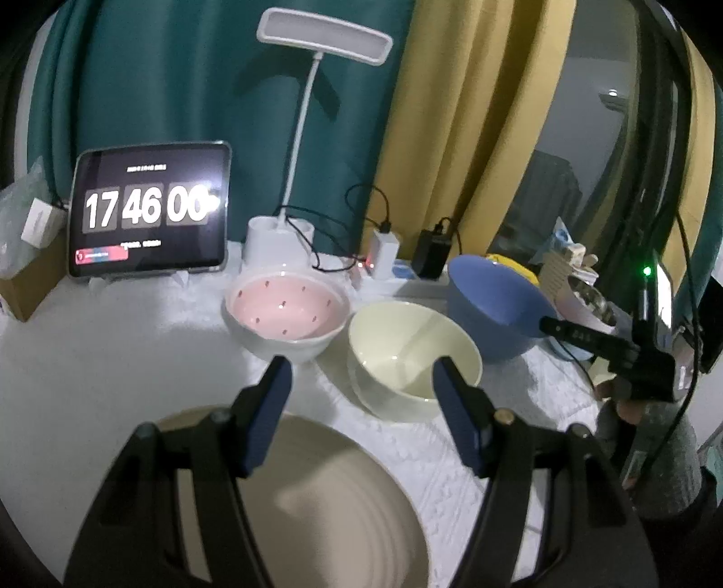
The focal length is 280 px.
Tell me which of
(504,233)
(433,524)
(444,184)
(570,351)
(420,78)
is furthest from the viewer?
(504,233)

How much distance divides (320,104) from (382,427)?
1.330 ft

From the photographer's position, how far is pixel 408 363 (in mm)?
288

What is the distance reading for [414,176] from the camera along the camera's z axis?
374mm

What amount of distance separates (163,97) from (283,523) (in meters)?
0.513

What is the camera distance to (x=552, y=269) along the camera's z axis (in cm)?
45.5

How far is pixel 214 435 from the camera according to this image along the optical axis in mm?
64

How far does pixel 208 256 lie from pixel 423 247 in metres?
0.303

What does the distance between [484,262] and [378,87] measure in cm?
30.8

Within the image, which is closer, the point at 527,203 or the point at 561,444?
the point at 561,444

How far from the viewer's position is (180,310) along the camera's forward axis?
268 millimetres

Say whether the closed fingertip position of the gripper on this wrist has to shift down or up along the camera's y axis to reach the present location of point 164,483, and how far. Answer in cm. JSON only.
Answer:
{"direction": "down", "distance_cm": 1.8}

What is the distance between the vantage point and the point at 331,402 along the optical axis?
232 millimetres

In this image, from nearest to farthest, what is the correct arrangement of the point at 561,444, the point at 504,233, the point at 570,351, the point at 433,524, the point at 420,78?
the point at 561,444 → the point at 433,524 → the point at 420,78 → the point at 570,351 → the point at 504,233

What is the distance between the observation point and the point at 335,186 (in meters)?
0.417

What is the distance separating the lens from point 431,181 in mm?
368

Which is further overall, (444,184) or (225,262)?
(444,184)

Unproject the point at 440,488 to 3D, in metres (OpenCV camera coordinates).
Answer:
(0.065, 0.158, 0.176)

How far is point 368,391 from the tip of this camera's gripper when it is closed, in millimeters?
78

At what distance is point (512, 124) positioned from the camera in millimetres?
306

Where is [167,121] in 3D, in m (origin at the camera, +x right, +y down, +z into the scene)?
(-0.287, -0.254, 0.281)

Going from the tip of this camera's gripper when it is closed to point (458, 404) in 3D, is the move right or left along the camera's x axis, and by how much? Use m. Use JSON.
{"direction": "right", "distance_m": 0.033}

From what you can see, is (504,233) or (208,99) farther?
(504,233)

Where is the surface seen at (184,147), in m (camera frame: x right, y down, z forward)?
(-0.237, -0.196, 0.283)

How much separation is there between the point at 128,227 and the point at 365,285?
341 millimetres

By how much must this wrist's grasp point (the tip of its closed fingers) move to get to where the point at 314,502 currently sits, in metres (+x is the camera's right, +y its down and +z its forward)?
(-0.031, 0.110, 0.018)

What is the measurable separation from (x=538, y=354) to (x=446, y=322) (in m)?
0.218
